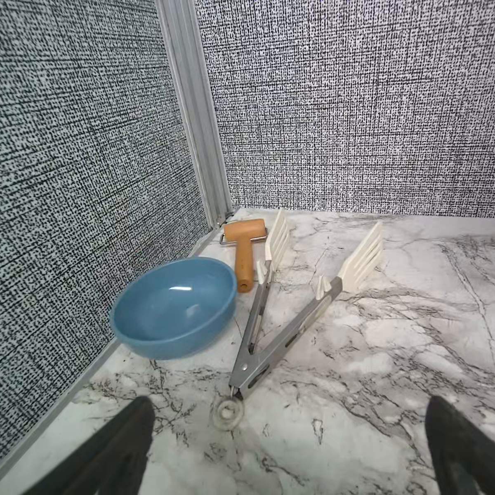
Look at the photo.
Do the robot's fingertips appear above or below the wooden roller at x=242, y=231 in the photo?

below

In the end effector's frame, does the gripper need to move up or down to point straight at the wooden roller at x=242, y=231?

down

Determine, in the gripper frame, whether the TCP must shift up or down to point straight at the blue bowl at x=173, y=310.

down

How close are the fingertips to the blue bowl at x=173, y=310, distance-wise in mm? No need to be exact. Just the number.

224

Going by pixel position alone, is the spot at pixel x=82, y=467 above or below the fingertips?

below

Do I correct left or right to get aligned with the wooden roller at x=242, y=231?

left

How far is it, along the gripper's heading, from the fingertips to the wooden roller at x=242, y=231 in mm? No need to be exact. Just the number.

309

